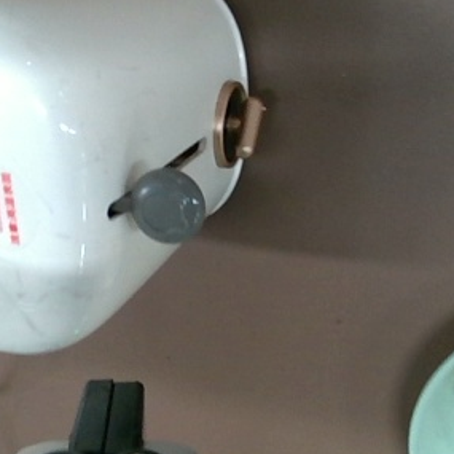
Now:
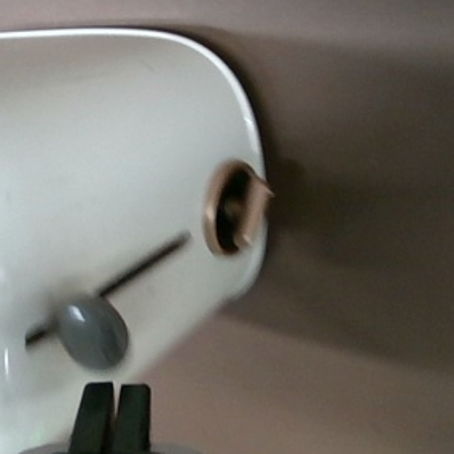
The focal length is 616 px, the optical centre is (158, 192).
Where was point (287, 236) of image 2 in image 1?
[259, 161]
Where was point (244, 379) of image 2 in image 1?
[213, 298]
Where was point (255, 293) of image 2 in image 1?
[227, 214]
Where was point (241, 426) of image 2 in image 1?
[207, 344]
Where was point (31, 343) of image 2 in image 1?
[111, 218]
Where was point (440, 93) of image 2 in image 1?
[406, 15]
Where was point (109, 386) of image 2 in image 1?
on the gripper
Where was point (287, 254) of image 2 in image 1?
[261, 171]
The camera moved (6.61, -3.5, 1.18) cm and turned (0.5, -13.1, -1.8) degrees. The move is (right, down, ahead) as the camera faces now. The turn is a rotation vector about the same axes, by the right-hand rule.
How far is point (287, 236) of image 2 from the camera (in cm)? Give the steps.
Match in image 1: (259, 161)
Lens distortion: small
Without the rotation = (259, 161) rotated by (-0.5, 13.1, 1.8) degrees = (413, 170)
Parallax in x = 413 - 287 = 126 px
Pixels from centre = 413 - 158 = 255 px
Depth = (focal length × move right - pixels from centre × move ahead) / parallax = (616 × 6.61 - 255 × 1.18) / 126 = (4071.76 - 300.9) / 126 = 3770.86 / 126 = 29.9 cm
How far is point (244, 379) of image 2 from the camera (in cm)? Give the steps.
Match in image 1: (213, 298)
Lens distortion: small
Without the rotation = (213, 298) rotated by (-0.5, 13.1, 1.8) degrees = (357, 313)
Parallax in x = 357 - 244 = 113 px
Pixels from centre = 357 - 158 = 199 px
Depth = (focal length × move right - pixels from centre × move ahead) / parallax = (616 × 6.61 - 199 × 1.18) / 113 = (4071.76 - 234.82) / 113 = 3836.94 / 113 = 34.0 cm
